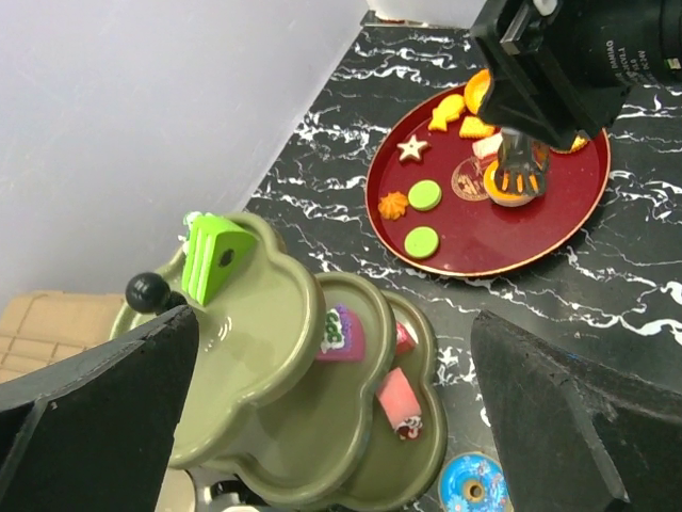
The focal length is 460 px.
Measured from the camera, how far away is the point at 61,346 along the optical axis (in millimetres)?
481

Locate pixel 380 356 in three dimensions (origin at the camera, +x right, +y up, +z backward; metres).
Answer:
(0.035, -0.088, -0.403)

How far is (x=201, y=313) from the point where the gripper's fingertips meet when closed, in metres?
0.232

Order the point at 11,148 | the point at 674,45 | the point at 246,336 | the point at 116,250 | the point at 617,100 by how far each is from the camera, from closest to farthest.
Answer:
1. the point at 674,45
2. the point at 617,100
3. the point at 246,336
4. the point at 11,148
5. the point at 116,250

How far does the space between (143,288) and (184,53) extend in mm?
483

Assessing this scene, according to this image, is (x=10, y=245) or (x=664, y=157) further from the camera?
(x=10, y=245)

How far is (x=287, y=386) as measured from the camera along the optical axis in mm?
307

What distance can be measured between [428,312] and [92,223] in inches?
18.66

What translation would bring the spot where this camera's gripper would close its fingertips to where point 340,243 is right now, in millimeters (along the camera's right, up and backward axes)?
(2, 36, -511)

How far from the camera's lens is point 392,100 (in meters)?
0.745

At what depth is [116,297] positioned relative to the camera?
1.621 ft

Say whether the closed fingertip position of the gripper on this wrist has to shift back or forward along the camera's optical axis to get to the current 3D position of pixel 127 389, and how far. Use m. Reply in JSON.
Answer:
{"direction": "back", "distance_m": 0.050}

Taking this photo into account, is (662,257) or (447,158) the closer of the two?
(662,257)

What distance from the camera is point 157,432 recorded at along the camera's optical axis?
0.379 feet

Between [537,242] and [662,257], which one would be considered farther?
[537,242]

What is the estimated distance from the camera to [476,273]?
525mm

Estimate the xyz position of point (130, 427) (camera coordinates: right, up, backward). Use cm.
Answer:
(-4.7, -3.8, -10.1)

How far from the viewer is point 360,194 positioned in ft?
2.246

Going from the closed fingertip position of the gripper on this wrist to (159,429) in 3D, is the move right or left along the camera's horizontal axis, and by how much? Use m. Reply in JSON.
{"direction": "left", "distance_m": 0.044}

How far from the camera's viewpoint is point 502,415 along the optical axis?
119 millimetres

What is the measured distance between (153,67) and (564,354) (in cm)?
68.0

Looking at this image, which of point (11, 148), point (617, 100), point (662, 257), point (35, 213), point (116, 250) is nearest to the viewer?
point (617, 100)

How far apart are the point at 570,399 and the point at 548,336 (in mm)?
442

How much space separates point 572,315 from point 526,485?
0.430 m

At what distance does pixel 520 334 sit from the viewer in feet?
0.375

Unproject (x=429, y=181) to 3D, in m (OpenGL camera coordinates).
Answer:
(0.121, 0.100, -0.625)

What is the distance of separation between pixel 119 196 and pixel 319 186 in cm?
29.2
